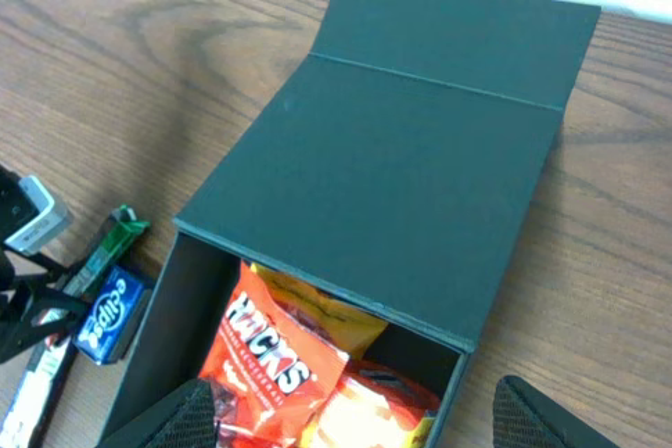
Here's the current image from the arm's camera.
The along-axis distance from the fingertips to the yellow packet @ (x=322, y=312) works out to 191 mm.
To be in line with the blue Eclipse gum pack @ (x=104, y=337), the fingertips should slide 202 mm left.
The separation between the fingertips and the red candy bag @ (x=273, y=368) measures 189 mm.
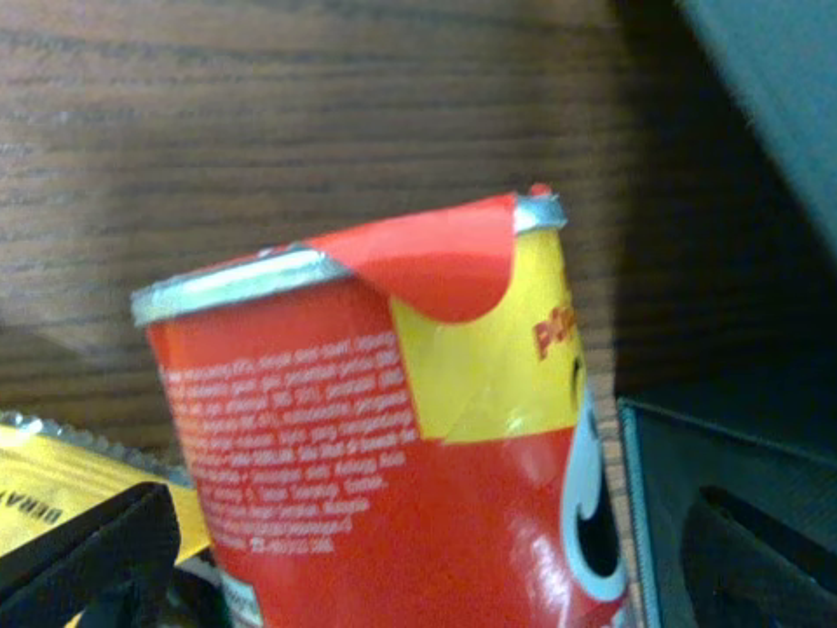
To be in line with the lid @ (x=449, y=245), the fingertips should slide 4 mm right.
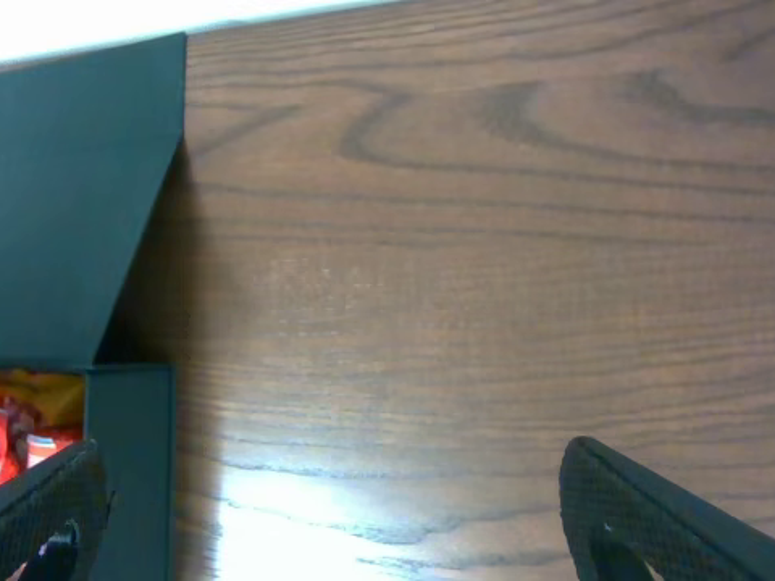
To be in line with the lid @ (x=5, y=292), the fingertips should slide 210 mm left.
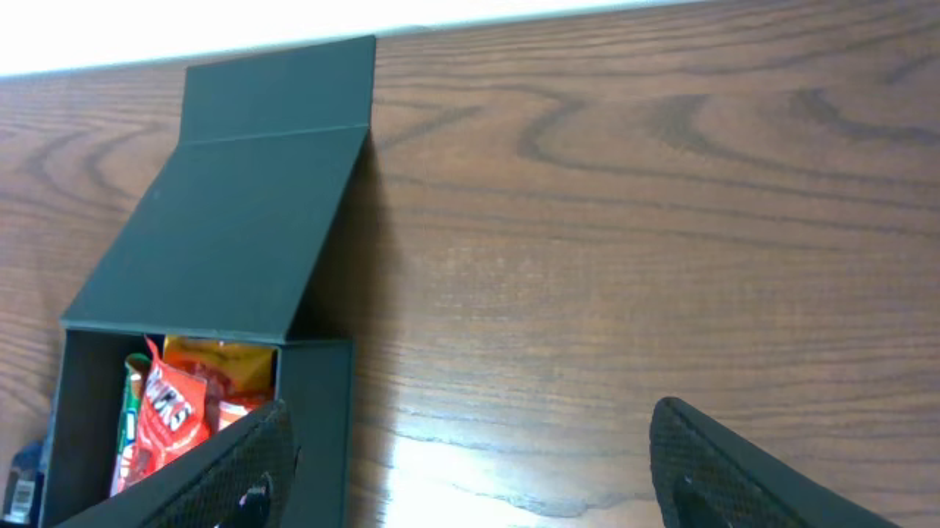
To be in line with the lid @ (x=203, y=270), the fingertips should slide 186 mm left.
